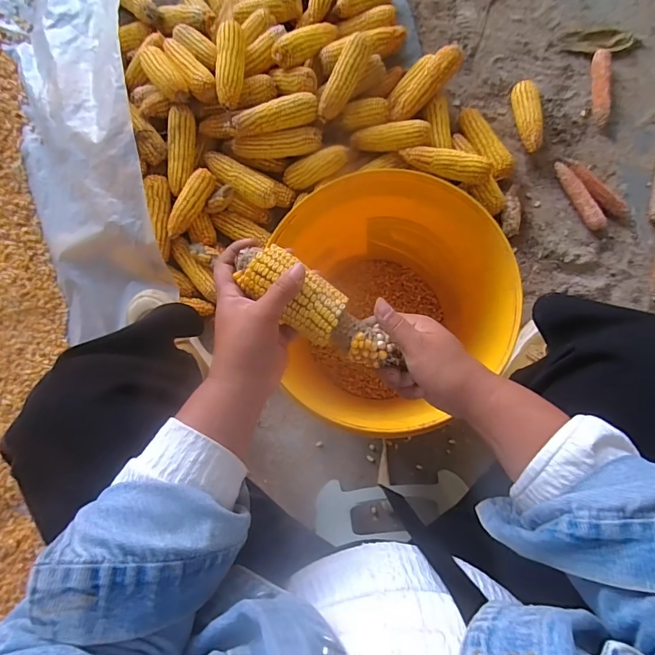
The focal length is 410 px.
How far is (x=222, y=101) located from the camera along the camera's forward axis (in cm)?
75.5

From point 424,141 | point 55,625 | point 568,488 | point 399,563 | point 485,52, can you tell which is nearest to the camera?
point 55,625

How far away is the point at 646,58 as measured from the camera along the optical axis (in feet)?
2.692

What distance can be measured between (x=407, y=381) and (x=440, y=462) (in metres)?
0.453

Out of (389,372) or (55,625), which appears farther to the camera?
(389,372)

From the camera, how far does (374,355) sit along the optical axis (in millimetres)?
356

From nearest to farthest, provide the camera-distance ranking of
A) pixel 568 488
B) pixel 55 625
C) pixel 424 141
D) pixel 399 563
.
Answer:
pixel 55 625
pixel 568 488
pixel 399 563
pixel 424 141

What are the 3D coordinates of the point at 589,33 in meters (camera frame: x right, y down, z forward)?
(0.536, -0.600, 0.845)

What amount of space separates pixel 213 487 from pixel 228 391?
7.0cm

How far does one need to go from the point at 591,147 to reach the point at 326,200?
644mm

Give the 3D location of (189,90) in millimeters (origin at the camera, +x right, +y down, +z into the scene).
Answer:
(-254, -437, 763)

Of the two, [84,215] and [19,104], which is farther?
[19,104]

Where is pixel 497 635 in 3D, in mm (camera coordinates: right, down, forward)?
(89, 161, 216)

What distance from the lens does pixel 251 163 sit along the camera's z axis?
2.714 feet

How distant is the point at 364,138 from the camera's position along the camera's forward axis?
78.7cm

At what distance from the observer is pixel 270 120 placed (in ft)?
2.499

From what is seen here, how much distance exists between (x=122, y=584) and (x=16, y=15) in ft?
4.278

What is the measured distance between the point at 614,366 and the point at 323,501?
20.97 inches

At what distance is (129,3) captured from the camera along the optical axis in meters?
0.855

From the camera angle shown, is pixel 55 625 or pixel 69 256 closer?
pixel 55 625

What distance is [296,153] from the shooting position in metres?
0.795

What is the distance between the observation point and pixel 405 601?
277mm

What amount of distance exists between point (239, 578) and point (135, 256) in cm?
66.2
